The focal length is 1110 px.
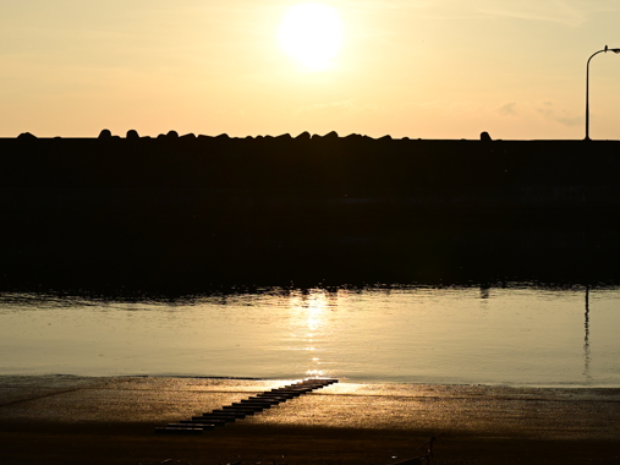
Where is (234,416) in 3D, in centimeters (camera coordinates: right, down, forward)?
(-88, 213, 1309)

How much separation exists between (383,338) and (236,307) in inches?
281

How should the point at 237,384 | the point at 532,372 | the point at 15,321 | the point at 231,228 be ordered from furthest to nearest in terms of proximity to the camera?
the point at 231,228
the point at 15,321
the point at 532,372
the point at 237,384

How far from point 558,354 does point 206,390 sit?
10719mm

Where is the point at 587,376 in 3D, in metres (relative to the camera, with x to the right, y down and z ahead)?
(5.29, 2.74, 21.06)

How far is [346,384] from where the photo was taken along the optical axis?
55.9ft

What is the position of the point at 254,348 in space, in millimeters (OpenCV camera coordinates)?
(-1221, 2577, 25050)

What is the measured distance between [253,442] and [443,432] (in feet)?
6.75

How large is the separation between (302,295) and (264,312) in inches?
168

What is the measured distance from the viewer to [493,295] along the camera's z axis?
35441 millimetres

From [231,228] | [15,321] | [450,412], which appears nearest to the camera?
[450,412]

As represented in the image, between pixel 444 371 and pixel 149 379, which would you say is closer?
pixel 149 379

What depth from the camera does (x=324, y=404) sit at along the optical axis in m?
14.2

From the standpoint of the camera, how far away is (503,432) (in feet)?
39.1

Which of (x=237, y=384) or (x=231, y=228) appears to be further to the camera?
(x=231, y=228)

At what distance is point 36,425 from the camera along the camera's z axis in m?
12.6

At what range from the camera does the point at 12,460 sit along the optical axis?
10.3 meters

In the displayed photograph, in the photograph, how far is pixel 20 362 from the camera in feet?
75.0

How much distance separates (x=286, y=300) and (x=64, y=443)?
76.7 ft

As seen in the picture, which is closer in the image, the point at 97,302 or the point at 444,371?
the point at 444,371

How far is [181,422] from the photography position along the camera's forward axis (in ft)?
41.6

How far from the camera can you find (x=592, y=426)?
39.3 feet

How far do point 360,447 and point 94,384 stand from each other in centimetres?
640
